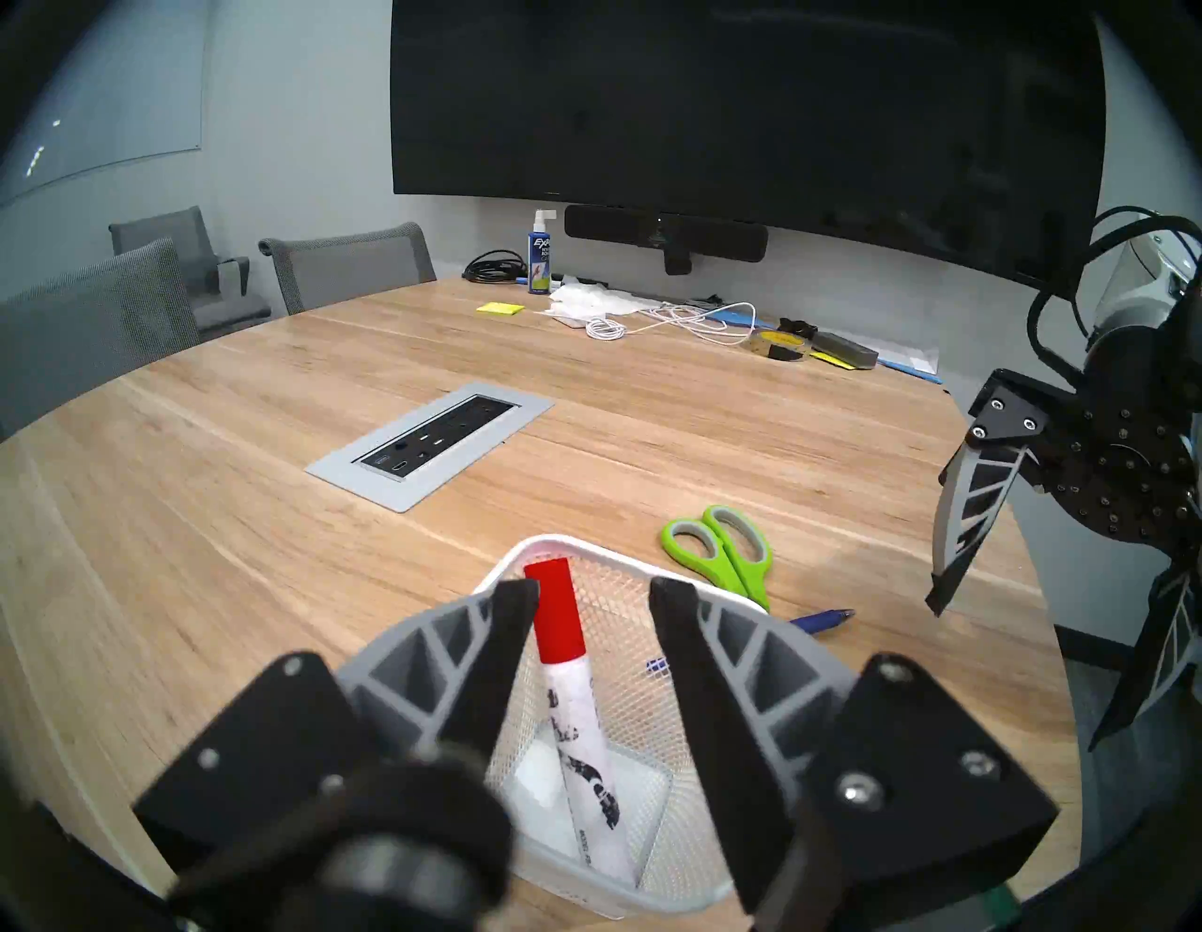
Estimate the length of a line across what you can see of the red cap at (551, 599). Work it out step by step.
Real size: about 3.6 cm
Opposite edges: (544, 561), (564, 662)
Size in the image = sqrt((564 - 544)^2 + (662 - 561)^2) = 103 px
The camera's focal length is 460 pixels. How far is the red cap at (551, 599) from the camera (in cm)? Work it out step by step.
Distance = focal length * real size / size in the image = 460 * 3.6 / 103 = 16.1 cm
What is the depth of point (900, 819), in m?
0.045
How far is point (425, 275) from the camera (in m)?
1.175
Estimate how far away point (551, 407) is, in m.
0.530
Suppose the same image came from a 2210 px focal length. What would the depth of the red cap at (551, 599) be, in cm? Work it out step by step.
Distance = focal length * real size / size in the image = 2210 * 3.6 / 103 = 77.2 cm
